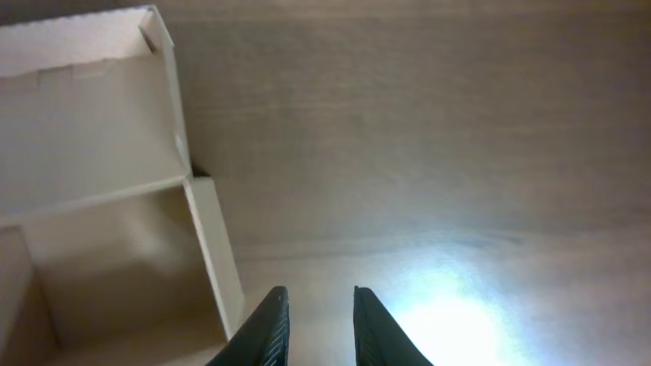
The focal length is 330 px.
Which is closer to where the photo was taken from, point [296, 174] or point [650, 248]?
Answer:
point [296, 174]
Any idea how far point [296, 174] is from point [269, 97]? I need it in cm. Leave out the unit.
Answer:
8.7
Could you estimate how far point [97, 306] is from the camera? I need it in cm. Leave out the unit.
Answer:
33.7
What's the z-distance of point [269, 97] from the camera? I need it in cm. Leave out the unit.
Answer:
35.1
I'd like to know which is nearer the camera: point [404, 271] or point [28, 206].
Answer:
point [28, 206]
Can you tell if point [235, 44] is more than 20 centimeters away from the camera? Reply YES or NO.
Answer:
YES
